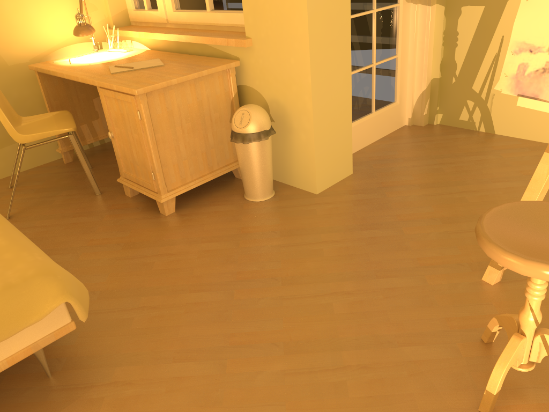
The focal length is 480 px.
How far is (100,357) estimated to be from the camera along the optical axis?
1.74 metres

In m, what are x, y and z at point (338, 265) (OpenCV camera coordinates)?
(0.28, 0.26, 2.11)

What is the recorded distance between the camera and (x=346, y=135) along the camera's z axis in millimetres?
2769

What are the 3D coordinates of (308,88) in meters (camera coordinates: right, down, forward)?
(0.18, -0.61, 2.45)

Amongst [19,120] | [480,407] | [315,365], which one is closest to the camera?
[480,407]

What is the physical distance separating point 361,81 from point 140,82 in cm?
142

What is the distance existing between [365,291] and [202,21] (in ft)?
6.71

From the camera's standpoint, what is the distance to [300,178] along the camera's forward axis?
2772 millimetres

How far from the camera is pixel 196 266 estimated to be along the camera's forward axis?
2.20 metres

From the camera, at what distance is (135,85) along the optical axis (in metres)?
2.37

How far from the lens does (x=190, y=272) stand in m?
2.16

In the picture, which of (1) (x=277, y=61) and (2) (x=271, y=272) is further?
(1) (x=277, y=61)

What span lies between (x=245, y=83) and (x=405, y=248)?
1.33m

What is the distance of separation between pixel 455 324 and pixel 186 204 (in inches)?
63.9

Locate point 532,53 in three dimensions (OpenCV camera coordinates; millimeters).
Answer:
(854, -504, 1572)

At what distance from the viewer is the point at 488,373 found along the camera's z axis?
5.00 ft

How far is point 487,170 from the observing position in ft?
9.18

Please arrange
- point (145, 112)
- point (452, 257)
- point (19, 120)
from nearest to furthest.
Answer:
point (452, 257), point (145, 112), point (19, 120)

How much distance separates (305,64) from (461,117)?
1558 millimetres

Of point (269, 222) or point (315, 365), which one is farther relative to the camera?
point (269, 222)

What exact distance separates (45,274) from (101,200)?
147 cm

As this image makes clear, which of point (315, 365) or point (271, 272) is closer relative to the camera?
point (315, 365)

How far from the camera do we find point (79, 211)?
2.81 meters
